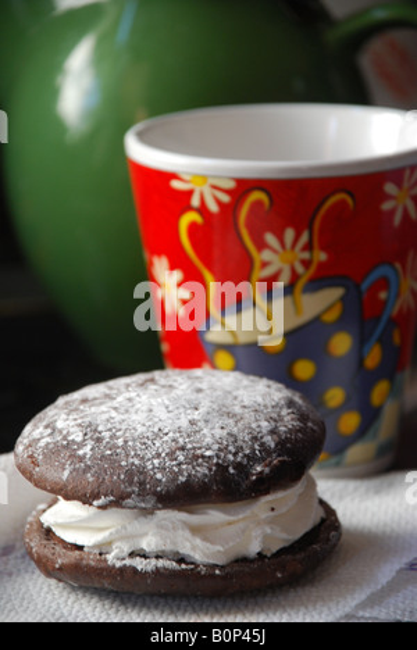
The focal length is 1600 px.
[INFO] the chocolate cookie bottom maximum length (inches): 2.9
[INFO] the whoopie pie aperture needed (inches): 3.1
[INFO] length estimate for the white cream filling (inches): 2.8
